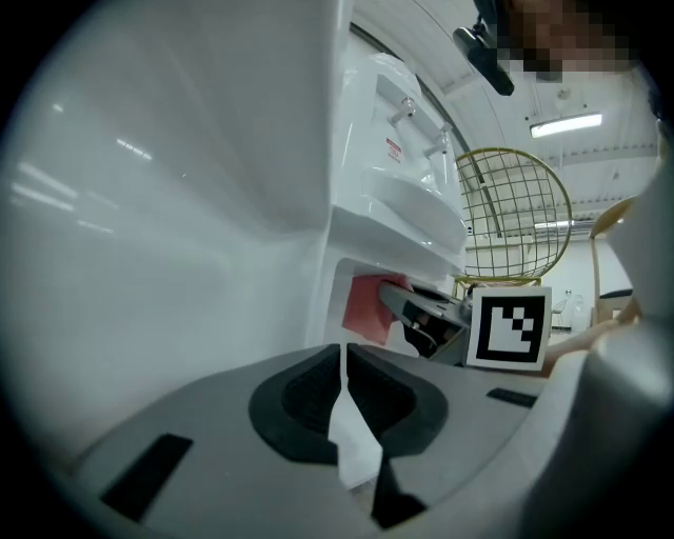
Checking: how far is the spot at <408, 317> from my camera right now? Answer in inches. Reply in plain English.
The spot at <408, 317> lies at roughly 6.4 in from the camera.

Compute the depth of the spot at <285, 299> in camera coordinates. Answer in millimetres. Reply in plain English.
Seen from the camera, the spot at <285, 299> lies at a depth of 104 mm.

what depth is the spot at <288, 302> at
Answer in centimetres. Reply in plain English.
The estimated depth of the spot at <288, 302> from the camera is 10.5 cm.

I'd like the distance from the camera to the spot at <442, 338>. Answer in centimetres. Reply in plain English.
The spot at <442, 338> is at a depth of 13.2 cm.

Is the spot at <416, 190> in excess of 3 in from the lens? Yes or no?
Yes

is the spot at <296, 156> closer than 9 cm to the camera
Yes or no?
Yes

